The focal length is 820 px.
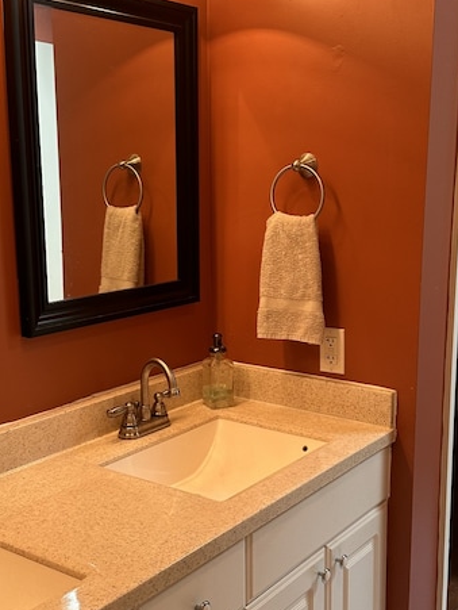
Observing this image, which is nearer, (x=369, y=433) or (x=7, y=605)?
(x=7, y=605)

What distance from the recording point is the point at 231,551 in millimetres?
1506

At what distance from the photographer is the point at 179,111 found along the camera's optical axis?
214 centimetres

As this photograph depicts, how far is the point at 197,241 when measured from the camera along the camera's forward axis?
2.23 m

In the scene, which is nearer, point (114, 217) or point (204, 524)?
point (204, 524)

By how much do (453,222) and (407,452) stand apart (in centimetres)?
58

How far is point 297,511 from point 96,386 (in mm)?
595

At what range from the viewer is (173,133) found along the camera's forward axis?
213 cm

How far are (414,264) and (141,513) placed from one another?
0.87 meters

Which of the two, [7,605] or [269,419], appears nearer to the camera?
[7,605]

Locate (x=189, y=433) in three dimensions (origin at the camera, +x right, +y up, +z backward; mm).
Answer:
(-98, -322, -2037)

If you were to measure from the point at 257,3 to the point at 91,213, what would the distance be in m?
0.72

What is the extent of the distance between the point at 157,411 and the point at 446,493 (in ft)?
2.65

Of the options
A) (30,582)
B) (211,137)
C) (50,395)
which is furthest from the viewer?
(211,137)

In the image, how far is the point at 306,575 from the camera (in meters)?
1.74

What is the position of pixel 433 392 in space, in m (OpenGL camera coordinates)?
(0.52, -0.22, -2.06)

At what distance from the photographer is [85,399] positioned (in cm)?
194

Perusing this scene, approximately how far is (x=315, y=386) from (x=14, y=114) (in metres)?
1.00

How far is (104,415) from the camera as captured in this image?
6.42 ft

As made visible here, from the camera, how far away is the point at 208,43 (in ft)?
7.30

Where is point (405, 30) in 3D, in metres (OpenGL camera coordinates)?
(0.40, 0.62, -1.88)

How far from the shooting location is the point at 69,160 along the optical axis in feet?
6.00

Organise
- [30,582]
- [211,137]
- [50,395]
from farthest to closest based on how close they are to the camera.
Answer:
[211,137]
[50,395]
[30,582]
